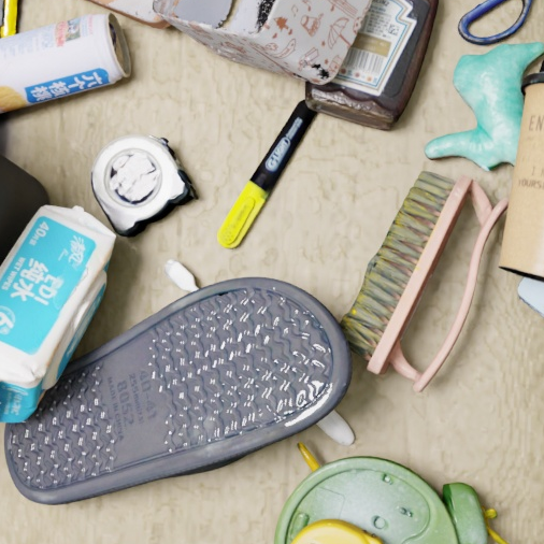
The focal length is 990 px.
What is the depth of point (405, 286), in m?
0.630
